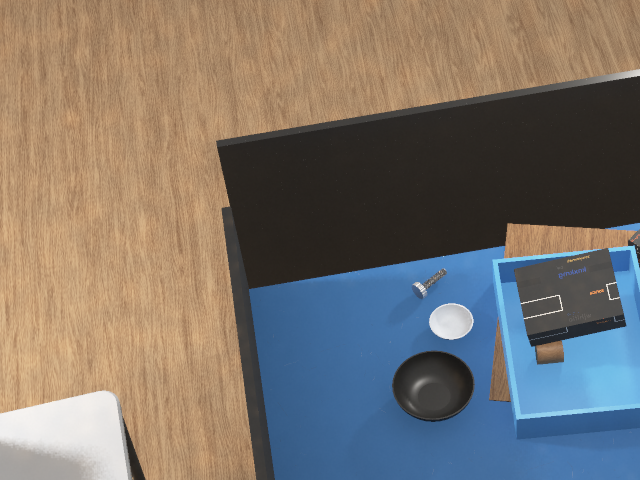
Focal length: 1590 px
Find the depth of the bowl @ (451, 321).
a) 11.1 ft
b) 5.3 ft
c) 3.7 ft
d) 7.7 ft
a) 11.1 ft
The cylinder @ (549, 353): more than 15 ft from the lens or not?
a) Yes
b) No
b) No
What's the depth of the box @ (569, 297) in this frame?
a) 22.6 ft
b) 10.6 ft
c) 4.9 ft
b) 10.6 ft
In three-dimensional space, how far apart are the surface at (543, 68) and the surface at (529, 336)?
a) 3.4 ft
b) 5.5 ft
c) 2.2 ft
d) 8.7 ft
b) 5.5 ft
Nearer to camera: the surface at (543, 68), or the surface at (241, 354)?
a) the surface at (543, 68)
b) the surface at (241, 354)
b) the surface at (241, 354)
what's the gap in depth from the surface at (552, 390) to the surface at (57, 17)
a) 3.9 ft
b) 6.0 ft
b) 6.0 ft
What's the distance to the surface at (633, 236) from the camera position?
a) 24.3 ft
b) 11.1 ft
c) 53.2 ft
b) 11.1 ft
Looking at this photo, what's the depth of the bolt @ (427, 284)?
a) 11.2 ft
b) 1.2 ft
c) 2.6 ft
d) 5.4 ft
a) 11.2 ft
